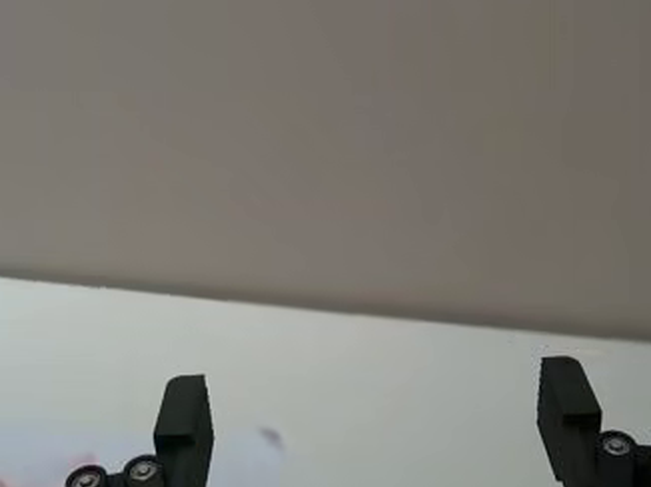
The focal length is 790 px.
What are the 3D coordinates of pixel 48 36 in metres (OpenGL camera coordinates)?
(-0.147, 0.111, -0.417)

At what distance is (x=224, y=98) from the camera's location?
41.8cm

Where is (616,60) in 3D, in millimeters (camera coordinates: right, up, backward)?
(143, 90, -374)

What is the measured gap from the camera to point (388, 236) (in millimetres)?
444

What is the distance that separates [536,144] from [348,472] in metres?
0.188

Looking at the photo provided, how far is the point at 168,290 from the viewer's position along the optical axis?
19.21 inches

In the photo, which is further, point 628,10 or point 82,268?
point 82,268

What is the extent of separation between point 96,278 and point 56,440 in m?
0.145

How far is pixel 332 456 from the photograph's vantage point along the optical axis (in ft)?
1.200

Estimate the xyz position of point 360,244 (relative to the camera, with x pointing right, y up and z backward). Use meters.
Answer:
(0.020, 0.000, -0.449)

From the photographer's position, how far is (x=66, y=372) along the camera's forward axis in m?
0.401

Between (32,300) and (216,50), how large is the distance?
17.6 centimetres

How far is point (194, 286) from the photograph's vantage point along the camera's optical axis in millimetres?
484

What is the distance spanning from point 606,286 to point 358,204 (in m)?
0.146

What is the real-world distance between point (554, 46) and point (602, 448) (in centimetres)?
27.0

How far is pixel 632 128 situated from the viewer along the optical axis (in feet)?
1.277

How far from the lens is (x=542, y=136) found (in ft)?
1.313

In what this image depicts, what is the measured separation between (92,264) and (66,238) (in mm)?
22

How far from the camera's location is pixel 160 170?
17.60 inches
